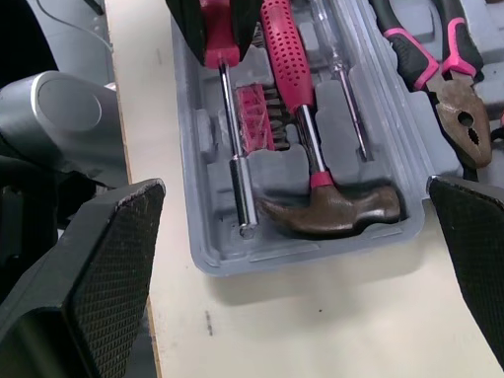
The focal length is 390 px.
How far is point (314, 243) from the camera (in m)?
0.197
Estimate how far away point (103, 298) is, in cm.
6.5
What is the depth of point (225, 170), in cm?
22.2
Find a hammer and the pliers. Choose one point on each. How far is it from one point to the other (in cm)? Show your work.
Hammer: at (331, 215), depth: about 20.1 cm
Pliers: at (458, 107), depth: about 22.1 cm
Gap across the image: about 9.7 cm
Depth gap = 22.1 - 20.1 = 2.0 cm
Straight-line distance = sqrt(gap across the image^2 + depth gap^2) = sqrt(9.7^2 + 2.0^2) = 9.9 cm
